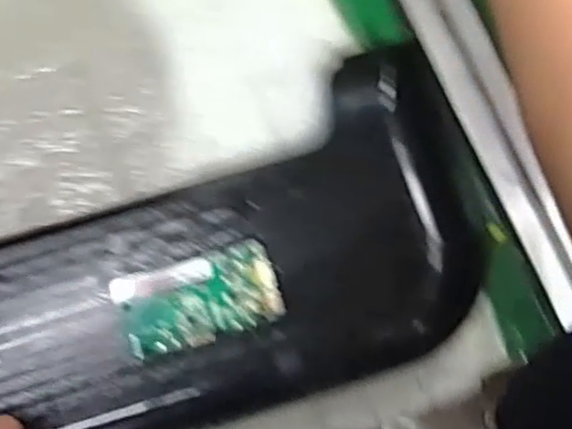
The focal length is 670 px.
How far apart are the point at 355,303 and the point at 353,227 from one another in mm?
47

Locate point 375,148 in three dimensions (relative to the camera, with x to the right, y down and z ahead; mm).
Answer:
(53, -40, 437)

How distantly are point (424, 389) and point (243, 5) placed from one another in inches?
10.47

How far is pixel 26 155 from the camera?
0.409 metres

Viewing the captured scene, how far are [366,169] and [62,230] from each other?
19.3 cm

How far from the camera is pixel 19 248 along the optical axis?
39.7 cm

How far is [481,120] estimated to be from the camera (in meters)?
0.472

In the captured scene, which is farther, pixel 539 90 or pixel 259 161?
pixel 259 161

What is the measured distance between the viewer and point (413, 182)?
436 millimetres

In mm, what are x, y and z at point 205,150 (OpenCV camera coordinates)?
(-52, -41, 429)

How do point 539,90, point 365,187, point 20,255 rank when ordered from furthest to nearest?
point 365,187 → point 20,255 → point 539,90

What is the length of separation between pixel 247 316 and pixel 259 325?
1.0 centimetres

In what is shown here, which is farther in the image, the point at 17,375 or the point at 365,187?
the point at 365,187

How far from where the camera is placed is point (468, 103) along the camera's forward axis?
475 mm

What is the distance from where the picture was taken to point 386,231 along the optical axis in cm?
43.0

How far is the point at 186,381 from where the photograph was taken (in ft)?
1.308

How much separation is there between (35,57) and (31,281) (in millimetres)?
147

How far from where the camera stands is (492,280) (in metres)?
0.461

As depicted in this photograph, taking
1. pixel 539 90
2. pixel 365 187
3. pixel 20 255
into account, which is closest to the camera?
pixel 539 90

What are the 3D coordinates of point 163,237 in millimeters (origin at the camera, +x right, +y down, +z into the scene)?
(-75, 14, 407)

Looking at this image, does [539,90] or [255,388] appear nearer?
[539,90]

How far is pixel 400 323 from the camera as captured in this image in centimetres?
41.8

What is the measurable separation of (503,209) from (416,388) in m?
0.133
